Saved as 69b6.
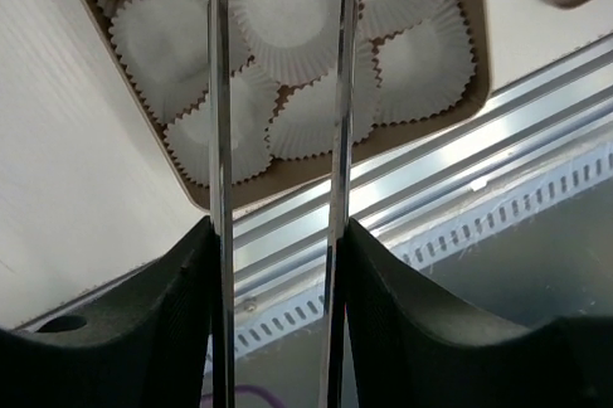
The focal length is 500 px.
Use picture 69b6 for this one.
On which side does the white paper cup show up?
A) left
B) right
B

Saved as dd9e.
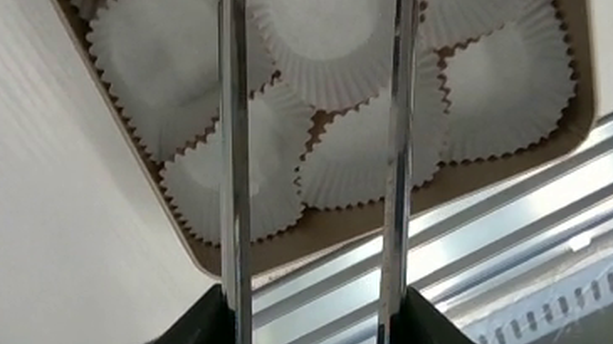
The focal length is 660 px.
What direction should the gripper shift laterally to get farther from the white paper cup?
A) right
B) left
B

